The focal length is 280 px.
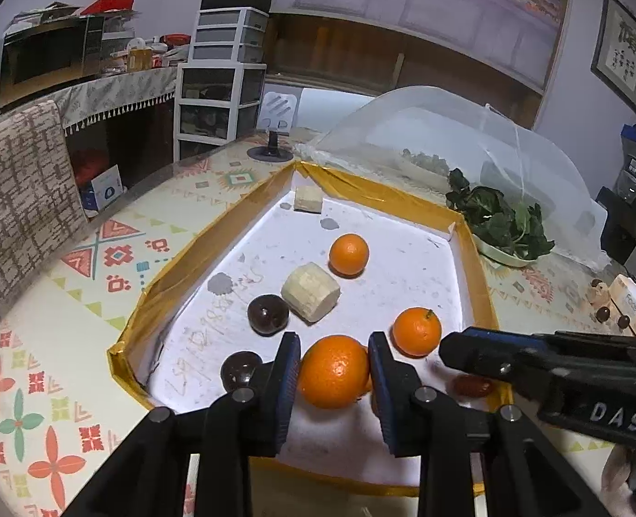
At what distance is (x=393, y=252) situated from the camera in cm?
29.9

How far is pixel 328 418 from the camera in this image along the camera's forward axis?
14.8 centimetres

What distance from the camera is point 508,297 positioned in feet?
0.921

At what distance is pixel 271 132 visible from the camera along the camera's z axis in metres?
0.431

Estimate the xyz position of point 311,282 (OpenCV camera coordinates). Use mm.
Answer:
(-4, 16, 193)

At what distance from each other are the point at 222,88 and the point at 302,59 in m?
0.517

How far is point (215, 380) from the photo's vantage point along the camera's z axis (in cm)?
15.4

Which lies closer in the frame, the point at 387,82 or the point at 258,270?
the point at 258,270

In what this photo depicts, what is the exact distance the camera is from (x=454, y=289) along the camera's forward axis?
26.7 centimetres

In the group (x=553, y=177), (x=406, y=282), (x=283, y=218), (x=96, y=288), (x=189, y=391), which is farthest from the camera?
(x=553, y=177)

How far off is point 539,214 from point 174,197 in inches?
22.00

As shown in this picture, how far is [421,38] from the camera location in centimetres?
99.2

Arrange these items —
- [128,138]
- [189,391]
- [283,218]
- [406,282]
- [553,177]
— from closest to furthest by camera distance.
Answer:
[189,391] < [406,282] < [283,218] < [553,177] < [128,138]

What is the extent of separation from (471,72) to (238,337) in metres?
1.636

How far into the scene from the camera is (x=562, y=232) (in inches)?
16.32

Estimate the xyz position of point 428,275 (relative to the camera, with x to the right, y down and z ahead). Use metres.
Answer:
(0.114, 0.017, 0.277)

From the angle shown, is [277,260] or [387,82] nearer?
[277,260]

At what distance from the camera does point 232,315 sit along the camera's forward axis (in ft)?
0.641

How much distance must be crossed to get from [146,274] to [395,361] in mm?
212

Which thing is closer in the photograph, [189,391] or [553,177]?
[189,391]

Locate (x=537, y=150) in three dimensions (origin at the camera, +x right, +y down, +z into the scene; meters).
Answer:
(0.478, -0.244, 0.453)

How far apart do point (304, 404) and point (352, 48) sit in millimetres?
1658

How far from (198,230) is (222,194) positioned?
0.083 metres
